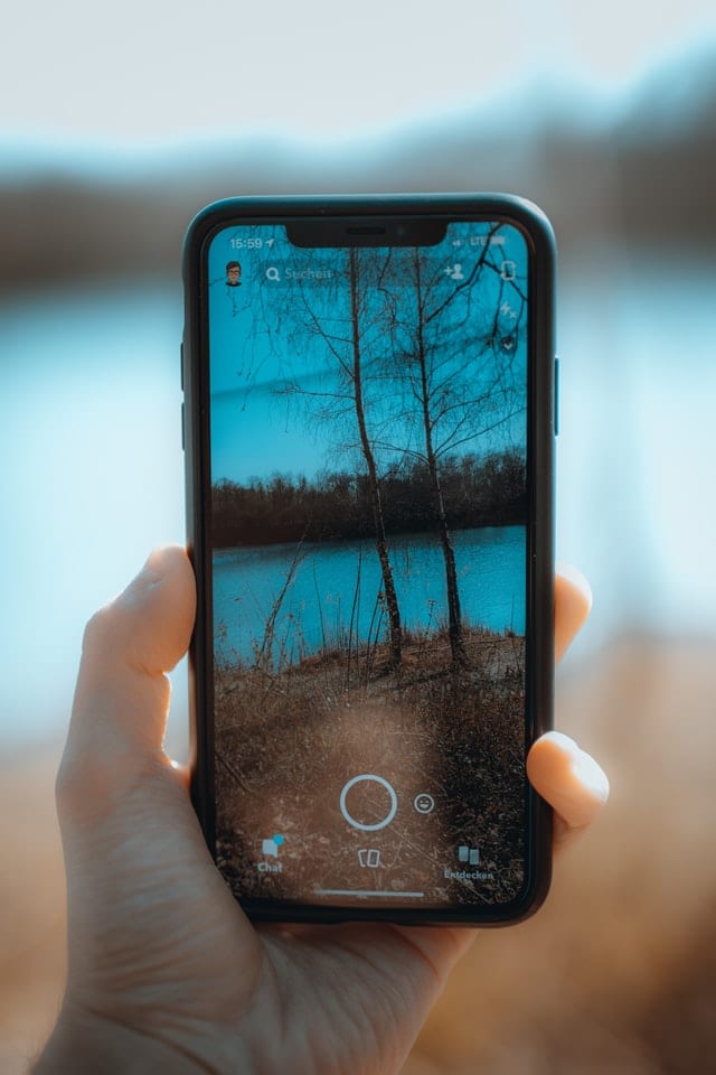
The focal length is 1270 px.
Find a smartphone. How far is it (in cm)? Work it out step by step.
Pixel: (373, 553)
Endpoints: (367, 201), (378, 917)
Size in the image = sqrt((378 - 367)^2 + (917 - 201)^2) = 716 px
True size: about 15.1 cm
Depth = focal length * true size / size in the image = 1270 * 15.1 / 716 = 26.8 cm
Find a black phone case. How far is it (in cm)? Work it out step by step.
Pixel: (534, 491)
Endpoints: (360, 199), (416, 922)
Size in the image = sqrt((416 - 360)^2 + (922 - 199)^2) = 725 px
True size: about 15.3 cm
Depth = focal length * true size / size in the image = 1270 * 15.3 / 725 = 26.8 cm
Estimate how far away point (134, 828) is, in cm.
25.7
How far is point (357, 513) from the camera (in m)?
0.27
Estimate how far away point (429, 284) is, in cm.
26.6
